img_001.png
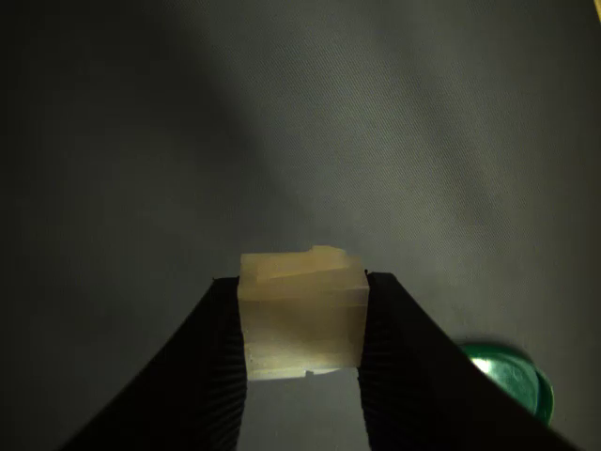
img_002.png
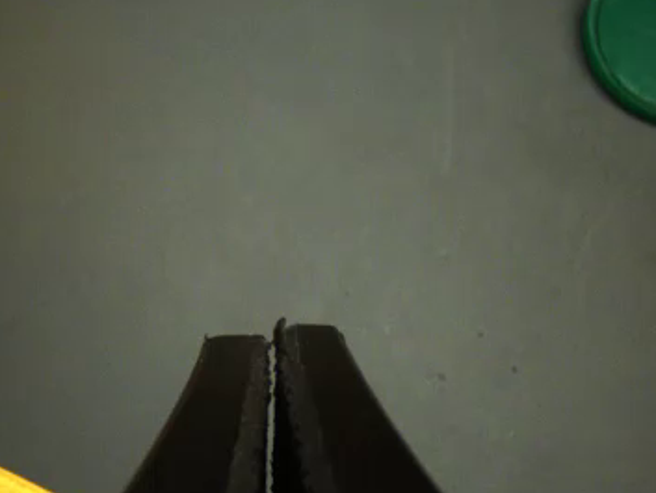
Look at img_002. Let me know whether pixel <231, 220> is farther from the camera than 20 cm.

Yes.

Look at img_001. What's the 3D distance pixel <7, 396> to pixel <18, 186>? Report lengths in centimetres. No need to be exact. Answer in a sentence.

My estimate is 9 cm.

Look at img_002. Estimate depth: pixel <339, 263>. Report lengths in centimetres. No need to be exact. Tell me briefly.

Depth: 37 cm.

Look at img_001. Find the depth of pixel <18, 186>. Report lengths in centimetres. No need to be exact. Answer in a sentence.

That's 19 cm.

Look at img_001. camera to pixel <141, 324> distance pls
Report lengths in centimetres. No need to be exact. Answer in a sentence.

That's 22 cm.

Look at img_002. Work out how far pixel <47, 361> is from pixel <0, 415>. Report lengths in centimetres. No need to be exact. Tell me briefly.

About 2 cm apart.

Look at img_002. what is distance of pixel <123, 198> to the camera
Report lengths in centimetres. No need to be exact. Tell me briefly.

Around 37 cm.

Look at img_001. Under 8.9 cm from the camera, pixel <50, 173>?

No.

